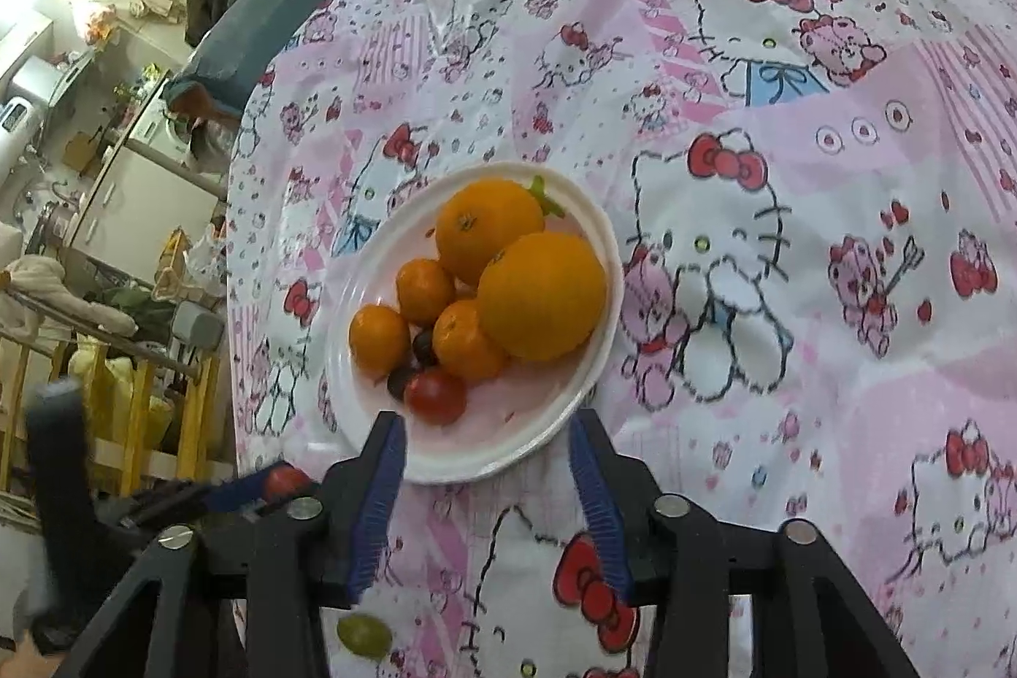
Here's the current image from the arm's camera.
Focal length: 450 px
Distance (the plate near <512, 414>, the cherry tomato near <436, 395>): 42 mm.
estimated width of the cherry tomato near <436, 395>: 34 mm.
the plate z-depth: 228 mm.
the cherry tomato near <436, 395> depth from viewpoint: 236 mm.
